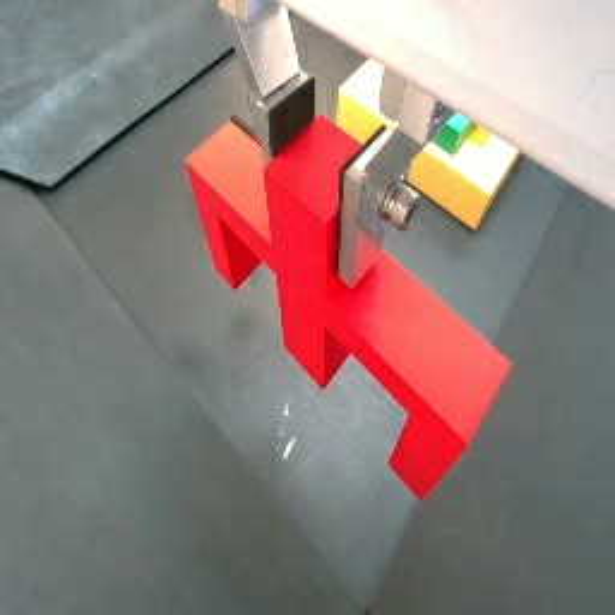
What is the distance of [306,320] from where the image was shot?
0.167m

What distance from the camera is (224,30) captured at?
0.632 meters

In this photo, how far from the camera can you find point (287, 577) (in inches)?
12.25

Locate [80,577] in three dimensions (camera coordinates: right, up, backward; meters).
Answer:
(-0.169, -0.156, -0.286)

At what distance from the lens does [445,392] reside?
12.7 cm

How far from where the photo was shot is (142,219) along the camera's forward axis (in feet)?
1.620

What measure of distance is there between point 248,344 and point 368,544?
0.196 meters

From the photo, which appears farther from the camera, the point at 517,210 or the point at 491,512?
the point at 517,210

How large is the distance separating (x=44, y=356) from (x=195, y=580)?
0.215 metres

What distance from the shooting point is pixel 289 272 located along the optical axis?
0.155 meters

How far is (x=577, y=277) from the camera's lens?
1.309 ft

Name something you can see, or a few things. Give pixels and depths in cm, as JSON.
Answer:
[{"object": "yellow board", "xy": [469, 174], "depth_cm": 45.5}, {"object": "red block", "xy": [397, 361], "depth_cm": 13.3}]

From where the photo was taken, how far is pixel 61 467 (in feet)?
1.026

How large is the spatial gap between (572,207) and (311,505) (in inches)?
17.15

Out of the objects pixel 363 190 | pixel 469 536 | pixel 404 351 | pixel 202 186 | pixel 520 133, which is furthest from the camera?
pixel 469 536

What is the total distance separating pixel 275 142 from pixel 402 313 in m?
0.066

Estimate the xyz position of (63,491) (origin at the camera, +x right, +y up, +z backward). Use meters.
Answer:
(-0.195, -0.114, -0.306)

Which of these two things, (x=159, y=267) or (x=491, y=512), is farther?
(x=159, y=267)
